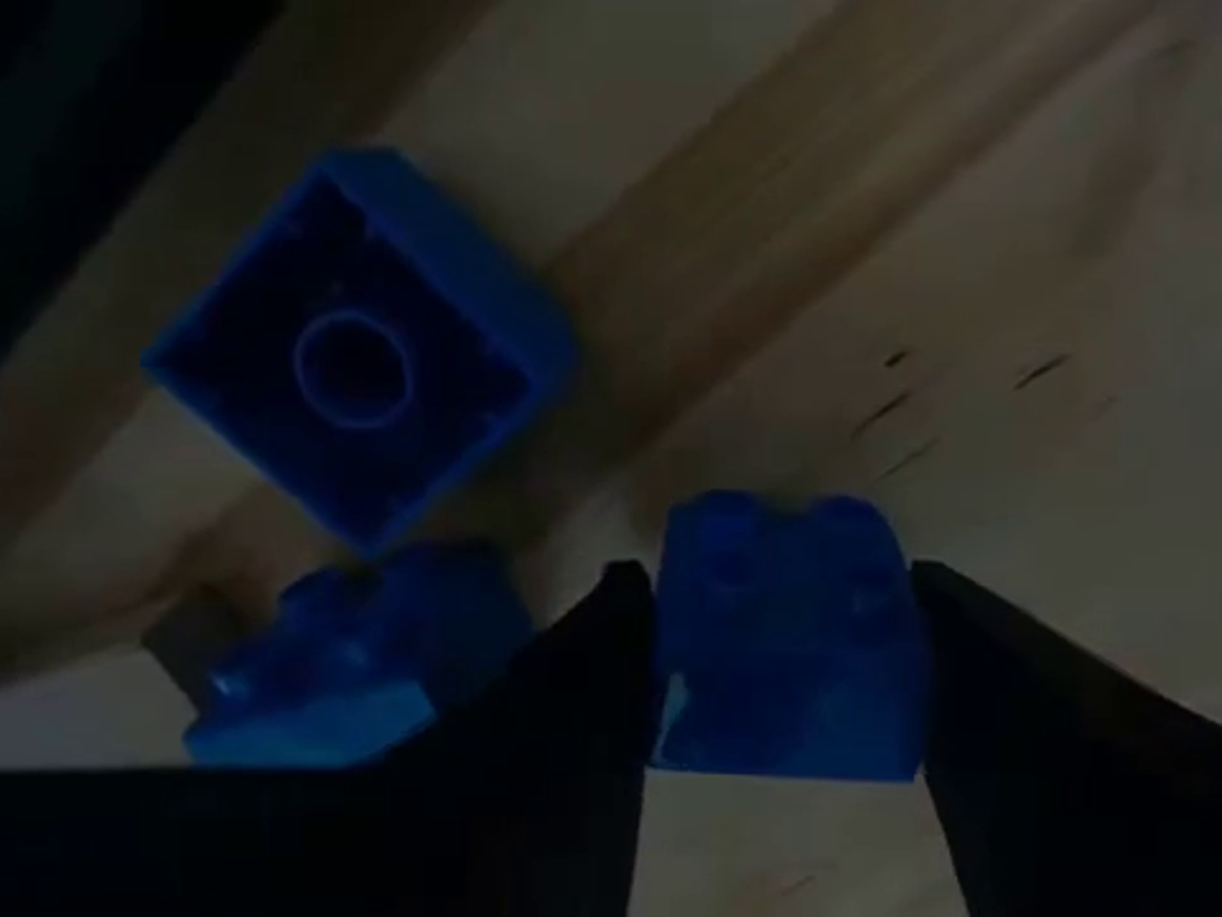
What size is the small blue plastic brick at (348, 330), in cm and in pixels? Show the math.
Physical span ≈ 3.1 cm
Opposite edges: (248, 240), (486, 455)
Span in pixels = √((486 − 248)² + (455 − 240)²) = 321 px
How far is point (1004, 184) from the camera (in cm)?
10.0
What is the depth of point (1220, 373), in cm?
10.8
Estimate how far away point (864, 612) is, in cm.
9.2
